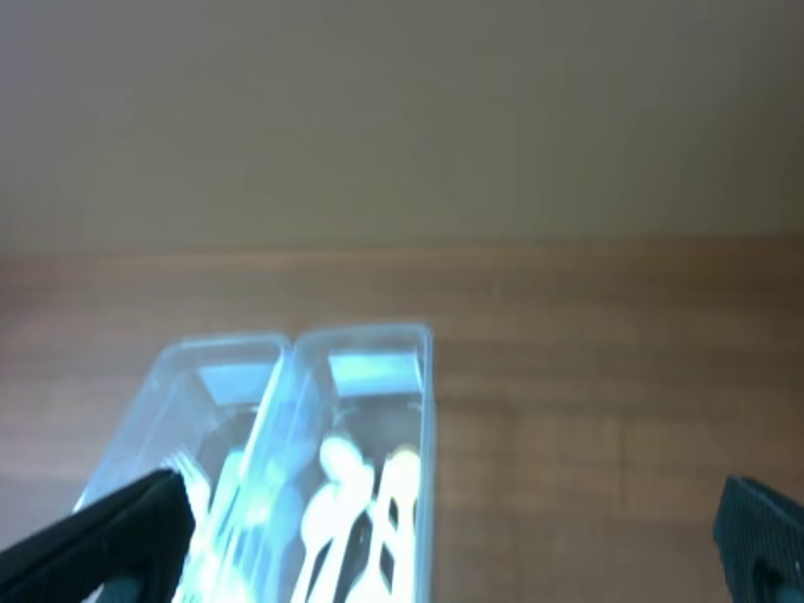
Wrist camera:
how far r the fingers from the spoon @ <317, 533>
In centimetres, please.
42.3
